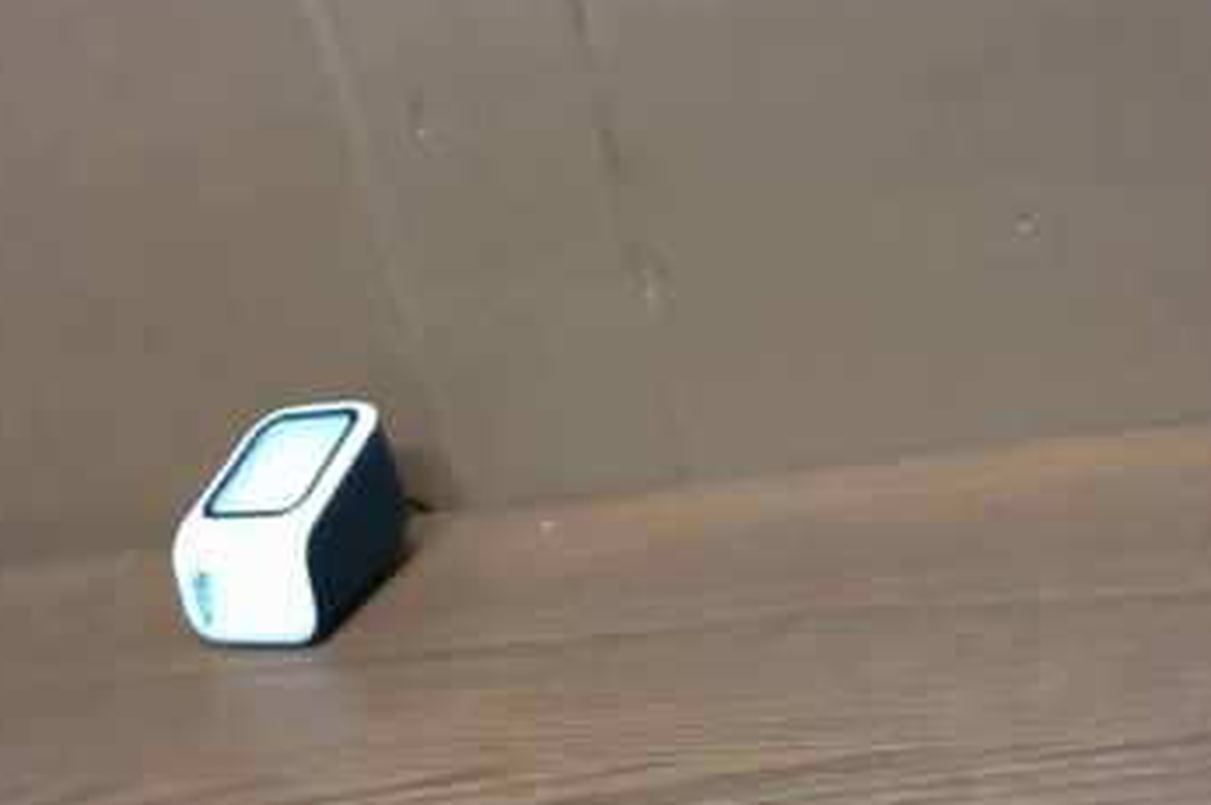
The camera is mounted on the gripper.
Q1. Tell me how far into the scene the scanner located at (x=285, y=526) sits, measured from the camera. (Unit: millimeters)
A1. 568 mm

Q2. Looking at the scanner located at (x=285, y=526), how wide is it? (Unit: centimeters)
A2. 14.3 cm

